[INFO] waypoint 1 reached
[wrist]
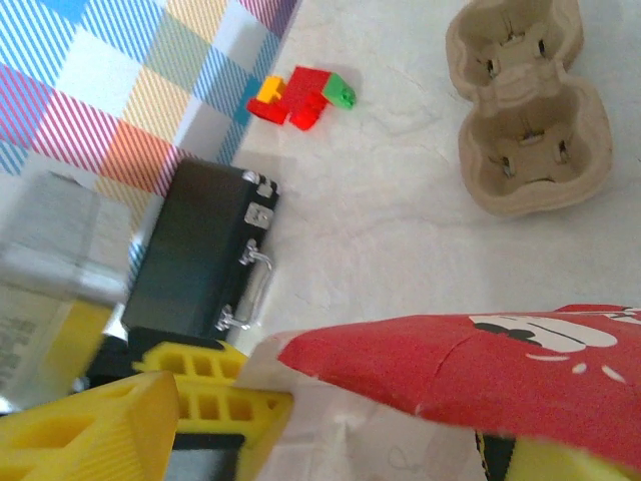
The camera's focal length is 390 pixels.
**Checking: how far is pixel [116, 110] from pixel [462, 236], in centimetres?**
50.5cm.

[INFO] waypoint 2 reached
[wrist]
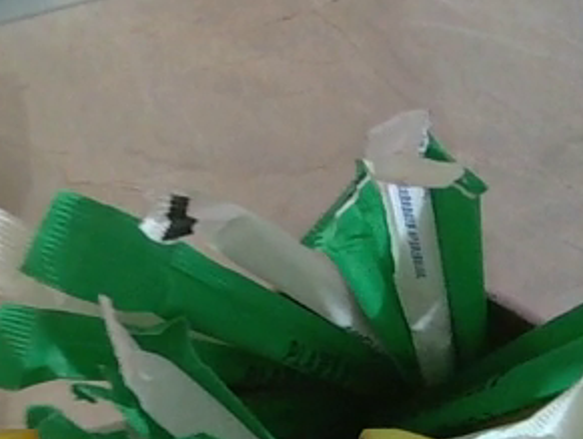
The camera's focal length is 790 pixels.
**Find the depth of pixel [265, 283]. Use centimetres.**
13.4cm.

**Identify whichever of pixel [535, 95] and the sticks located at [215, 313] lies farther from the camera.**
Pixel [535, 95].

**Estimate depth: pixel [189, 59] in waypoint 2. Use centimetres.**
36.2cm.

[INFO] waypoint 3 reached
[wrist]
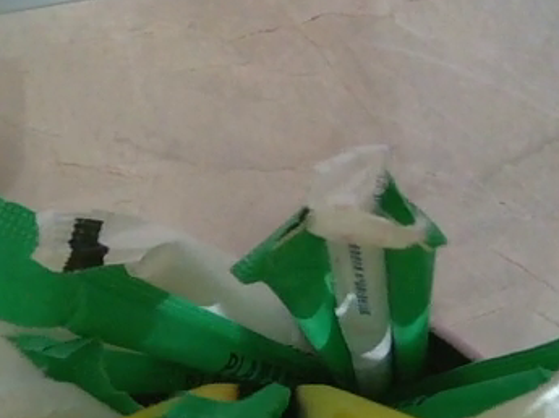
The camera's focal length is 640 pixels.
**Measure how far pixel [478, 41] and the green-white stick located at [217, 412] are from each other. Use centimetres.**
27.0cm.

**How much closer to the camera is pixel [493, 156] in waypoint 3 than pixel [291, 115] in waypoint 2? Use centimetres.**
5.6cm.

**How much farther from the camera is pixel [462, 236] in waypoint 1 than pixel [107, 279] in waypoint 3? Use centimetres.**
30.1cm.

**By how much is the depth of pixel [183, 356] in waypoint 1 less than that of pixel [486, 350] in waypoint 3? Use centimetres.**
12.8cm.

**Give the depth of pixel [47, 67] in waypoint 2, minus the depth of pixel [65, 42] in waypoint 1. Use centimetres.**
-12.8cm.

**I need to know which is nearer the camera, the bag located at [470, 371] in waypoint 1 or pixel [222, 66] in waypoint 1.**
The bag located at [470, 371] in waypoint 1.

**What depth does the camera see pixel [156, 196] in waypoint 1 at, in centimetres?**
64.8cm.

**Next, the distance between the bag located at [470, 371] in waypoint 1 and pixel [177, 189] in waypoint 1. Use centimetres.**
60.1cm.

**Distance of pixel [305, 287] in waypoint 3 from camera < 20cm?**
Yes.

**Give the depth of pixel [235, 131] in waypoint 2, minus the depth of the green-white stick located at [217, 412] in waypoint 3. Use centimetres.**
27.1cm.

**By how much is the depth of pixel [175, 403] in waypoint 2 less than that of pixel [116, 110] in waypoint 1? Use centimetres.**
45.5cm.

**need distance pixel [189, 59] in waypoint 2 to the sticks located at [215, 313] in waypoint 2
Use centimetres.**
25.5cm.

